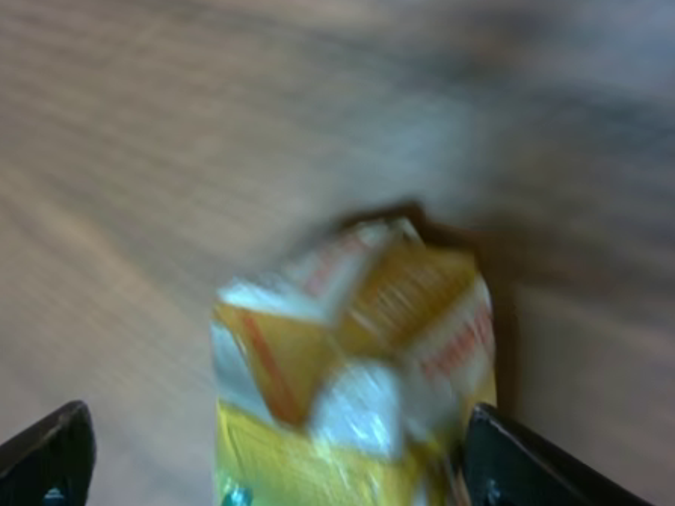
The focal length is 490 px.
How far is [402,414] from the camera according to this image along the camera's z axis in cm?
8.5

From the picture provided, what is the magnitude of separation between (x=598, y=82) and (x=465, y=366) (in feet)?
0.217

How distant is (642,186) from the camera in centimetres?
11.3

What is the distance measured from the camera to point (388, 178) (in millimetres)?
127

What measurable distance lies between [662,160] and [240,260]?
105mm

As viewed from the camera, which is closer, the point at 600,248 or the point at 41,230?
the point at 600,248

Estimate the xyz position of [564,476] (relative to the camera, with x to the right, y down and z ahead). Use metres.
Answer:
(0.030, 0.030, 0.069)

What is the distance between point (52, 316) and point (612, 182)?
0.605 ft

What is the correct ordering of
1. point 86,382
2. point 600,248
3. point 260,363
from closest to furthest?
point 260,363 < point 600,248 < point 86,382

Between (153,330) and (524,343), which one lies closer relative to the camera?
(524,343)

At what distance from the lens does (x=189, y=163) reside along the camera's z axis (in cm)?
14.2

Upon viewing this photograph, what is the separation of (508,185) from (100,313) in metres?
0.140

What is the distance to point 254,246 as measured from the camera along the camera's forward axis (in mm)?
143

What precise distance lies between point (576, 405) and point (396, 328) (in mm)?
63

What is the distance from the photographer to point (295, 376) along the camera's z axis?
9.1cm

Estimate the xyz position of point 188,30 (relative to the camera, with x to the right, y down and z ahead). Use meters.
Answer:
(-0.042, -0.062, 0.131)

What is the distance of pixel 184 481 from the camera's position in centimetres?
17.8

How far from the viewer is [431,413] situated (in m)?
0.092

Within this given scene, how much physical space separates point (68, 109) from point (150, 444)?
124mm

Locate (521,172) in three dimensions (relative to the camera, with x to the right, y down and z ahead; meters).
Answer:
(0.042, -0.018, 0.119)

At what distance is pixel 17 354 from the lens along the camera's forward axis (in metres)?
0.188

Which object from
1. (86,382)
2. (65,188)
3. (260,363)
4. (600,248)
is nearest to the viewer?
(260,363)

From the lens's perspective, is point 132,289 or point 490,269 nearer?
point 490,269
